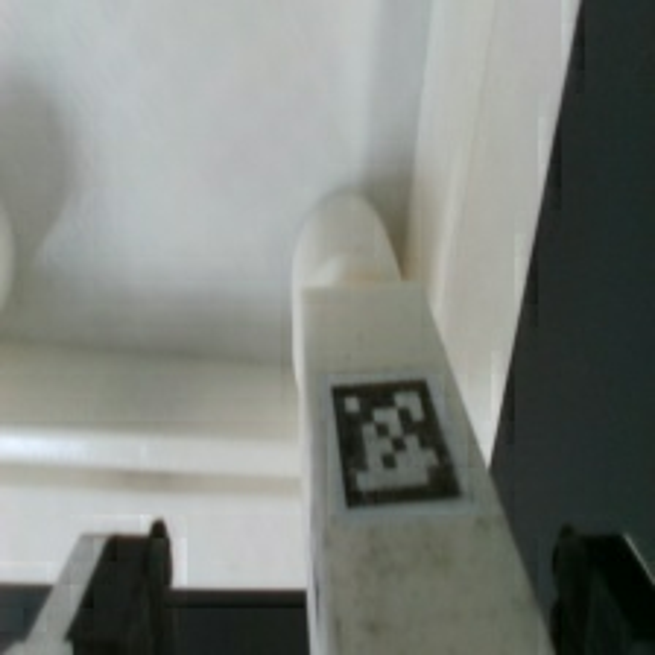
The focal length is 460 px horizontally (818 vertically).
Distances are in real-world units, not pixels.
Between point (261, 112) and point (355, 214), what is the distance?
0.105 ft

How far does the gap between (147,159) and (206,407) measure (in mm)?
44

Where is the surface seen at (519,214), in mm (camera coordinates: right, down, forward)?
(49, -16, 121)

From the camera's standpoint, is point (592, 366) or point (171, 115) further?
point (592, 366)

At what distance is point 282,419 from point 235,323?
0.084ft

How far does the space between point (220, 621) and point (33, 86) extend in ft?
0.409

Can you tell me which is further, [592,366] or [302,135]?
[592,366]

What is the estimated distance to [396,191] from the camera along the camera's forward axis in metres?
0.145

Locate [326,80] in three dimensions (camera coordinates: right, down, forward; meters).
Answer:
(-0.002, -0.039, 0.133)

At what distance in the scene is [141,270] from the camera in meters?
0.143

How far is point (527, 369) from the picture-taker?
0.556 feet

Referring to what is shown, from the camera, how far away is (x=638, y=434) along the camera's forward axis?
0.183m

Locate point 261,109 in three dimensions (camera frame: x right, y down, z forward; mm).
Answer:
(-20, -35, 134)

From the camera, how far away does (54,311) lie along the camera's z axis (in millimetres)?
143

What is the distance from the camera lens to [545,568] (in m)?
0.196

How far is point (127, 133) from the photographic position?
132 mm

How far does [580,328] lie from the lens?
6.58 inches

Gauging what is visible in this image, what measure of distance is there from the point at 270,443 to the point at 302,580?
3.0 centimetres

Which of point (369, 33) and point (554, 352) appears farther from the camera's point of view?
point (554, 352)

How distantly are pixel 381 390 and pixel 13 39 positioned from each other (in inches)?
4.37

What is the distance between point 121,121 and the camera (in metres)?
0.131

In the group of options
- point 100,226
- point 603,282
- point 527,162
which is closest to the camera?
point 527,162

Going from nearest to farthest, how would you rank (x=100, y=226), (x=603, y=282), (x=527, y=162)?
1. (x=527, y=162)
2. (x=100, y=226)
3. (x=603, y=282)
